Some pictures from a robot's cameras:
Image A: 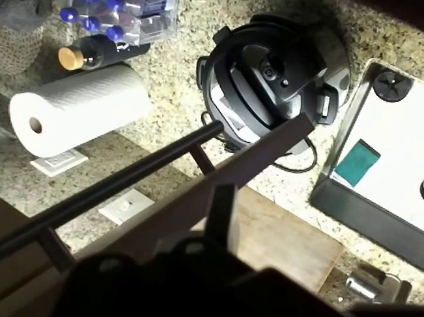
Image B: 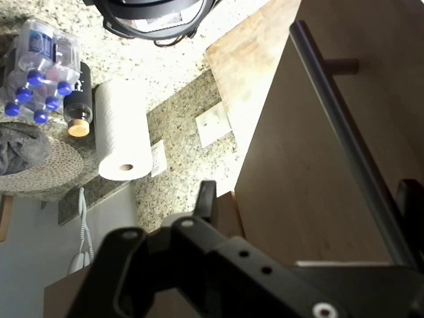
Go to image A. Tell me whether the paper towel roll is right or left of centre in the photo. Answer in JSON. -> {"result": "left"}
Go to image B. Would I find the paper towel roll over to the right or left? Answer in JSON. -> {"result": "left"}
